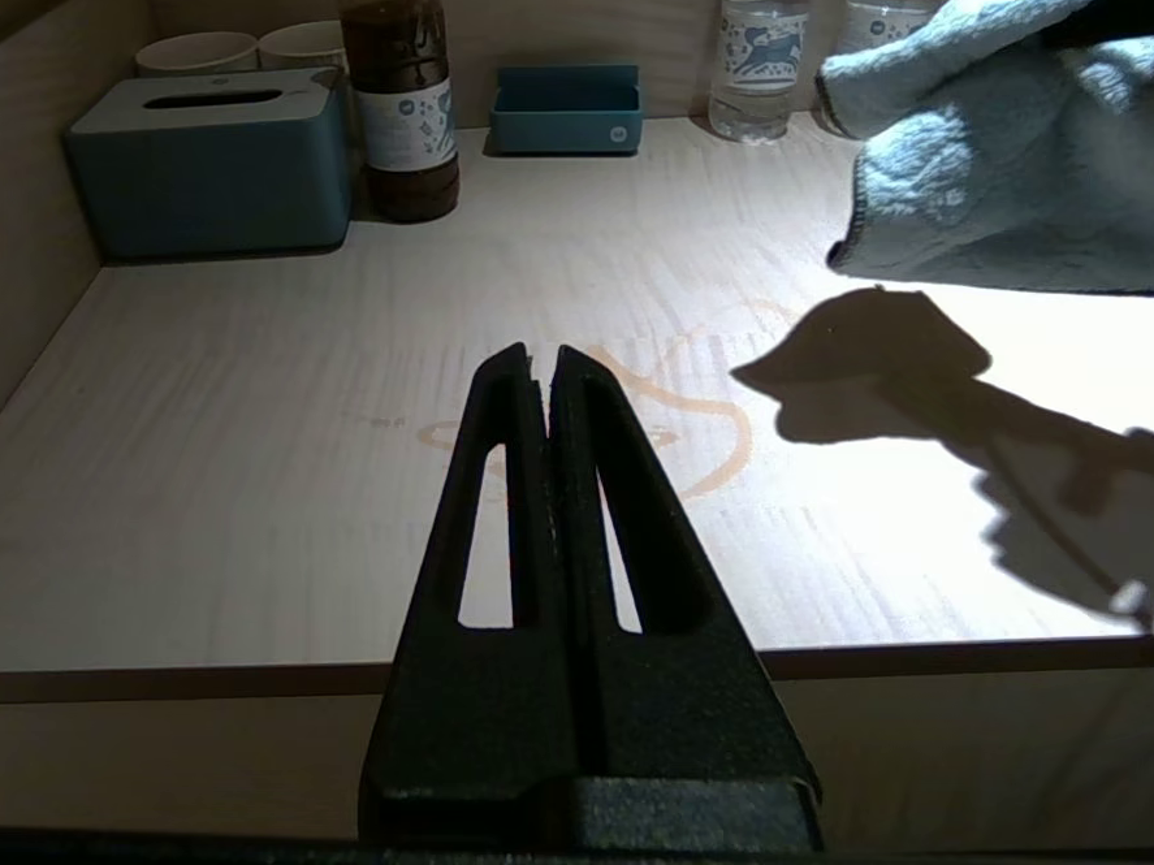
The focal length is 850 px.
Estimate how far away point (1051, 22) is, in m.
0.279
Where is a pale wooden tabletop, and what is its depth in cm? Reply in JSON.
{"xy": [215, 448], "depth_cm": 41.5}
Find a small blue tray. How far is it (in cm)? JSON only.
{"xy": [566, 109], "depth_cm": 67.3}
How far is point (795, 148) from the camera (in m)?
0.656
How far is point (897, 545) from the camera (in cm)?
34.1
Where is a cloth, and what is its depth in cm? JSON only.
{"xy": [1034, 176], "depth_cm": 30.2}
